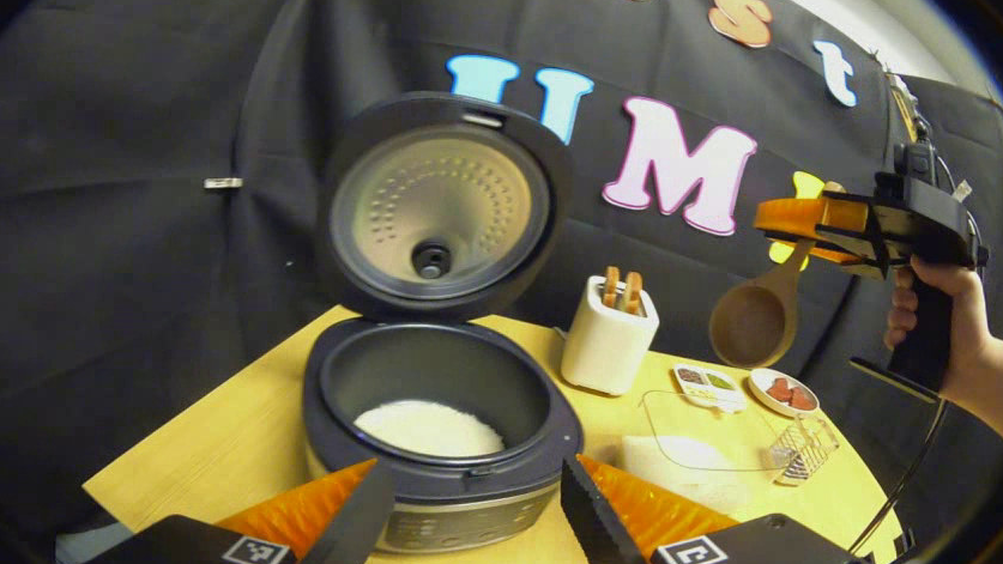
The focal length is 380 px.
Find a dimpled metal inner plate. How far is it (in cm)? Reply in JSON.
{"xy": [443, 188], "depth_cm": 32.5}
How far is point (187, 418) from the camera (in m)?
0.332
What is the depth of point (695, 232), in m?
0.788
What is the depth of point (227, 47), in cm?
55.1
